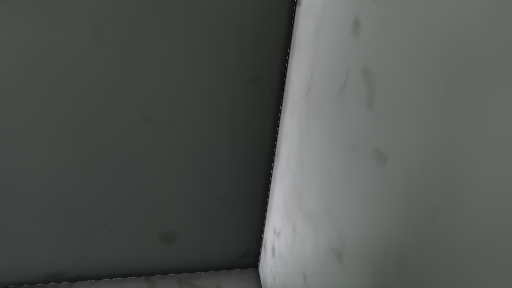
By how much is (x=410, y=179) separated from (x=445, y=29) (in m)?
0.046

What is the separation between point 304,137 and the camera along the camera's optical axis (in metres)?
0.200

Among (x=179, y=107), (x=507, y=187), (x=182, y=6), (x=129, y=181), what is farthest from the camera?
(x=129, y=181)

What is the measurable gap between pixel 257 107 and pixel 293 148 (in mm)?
51

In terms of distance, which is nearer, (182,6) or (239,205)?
(182,6)

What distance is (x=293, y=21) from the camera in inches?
8.90

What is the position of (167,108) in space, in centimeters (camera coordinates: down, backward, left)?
(-2.8, -24.0, 6.9)

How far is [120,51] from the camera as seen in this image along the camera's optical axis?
0.705ft

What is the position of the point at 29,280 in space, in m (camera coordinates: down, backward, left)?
(0.134, -0.303, 0.222)

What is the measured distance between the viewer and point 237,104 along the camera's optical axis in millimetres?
248

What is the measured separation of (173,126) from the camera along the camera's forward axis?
249 millimetres

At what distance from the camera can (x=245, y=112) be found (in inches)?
9.96

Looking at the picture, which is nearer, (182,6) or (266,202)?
(182,6)

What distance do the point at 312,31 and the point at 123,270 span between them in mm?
292

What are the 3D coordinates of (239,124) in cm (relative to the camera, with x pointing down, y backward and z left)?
(-1.6, -25.7, 1.4)

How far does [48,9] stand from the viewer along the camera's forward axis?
19.6 cm

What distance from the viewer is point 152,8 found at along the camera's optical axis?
0.205 meters

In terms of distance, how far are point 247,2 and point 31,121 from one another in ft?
0.590

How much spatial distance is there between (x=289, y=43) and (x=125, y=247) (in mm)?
244

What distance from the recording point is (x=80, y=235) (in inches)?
11.27

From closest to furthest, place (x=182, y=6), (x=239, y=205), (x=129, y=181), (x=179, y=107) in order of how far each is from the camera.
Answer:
(x=182, y=6), (x=179, y=107), (x=129, y=181), (x=239, y=205)

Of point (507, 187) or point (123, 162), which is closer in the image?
point (507, 187)

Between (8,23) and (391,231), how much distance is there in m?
0.247
